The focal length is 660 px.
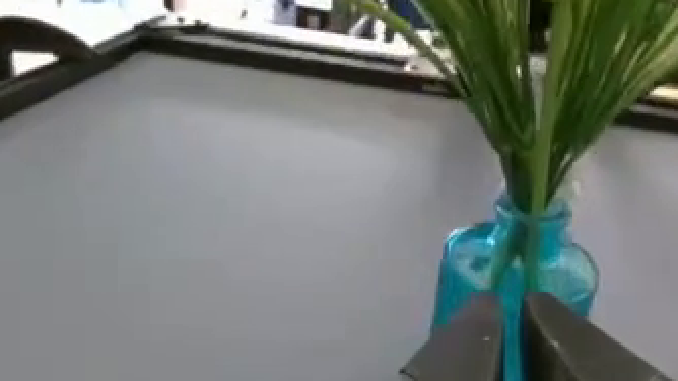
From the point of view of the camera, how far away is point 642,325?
35.6 centimetres

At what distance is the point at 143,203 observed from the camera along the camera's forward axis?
1.477ft

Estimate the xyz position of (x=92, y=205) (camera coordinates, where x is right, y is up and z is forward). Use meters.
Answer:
(-0.152, -0.010, 0.443)

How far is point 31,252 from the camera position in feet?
1.28

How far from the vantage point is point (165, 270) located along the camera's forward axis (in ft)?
1.25

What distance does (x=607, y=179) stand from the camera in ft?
1.74

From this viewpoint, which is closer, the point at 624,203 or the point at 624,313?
the point at 624,313

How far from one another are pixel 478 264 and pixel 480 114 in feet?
0.20

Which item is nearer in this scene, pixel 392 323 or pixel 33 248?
pixel 392 323

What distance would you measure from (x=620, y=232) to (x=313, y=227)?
0.721ft

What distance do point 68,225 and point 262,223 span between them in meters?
0.11

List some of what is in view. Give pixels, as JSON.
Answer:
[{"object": "blue glass vase", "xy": [516, 276]}]

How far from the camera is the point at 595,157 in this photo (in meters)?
0.57

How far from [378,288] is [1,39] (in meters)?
0.44

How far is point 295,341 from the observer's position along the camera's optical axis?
33.3 cm

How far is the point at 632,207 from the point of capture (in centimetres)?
48.7

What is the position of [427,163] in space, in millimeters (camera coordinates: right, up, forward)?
(74, 22, 537)

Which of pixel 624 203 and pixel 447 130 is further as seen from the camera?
pixel 447 130
